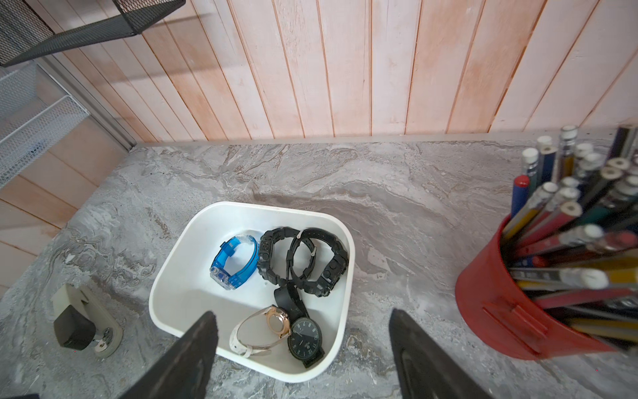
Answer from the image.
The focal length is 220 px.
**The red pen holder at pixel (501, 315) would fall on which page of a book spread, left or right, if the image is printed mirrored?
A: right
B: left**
B

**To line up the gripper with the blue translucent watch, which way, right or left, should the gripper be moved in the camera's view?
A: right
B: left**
B

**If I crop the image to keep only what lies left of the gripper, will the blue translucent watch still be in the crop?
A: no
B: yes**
B

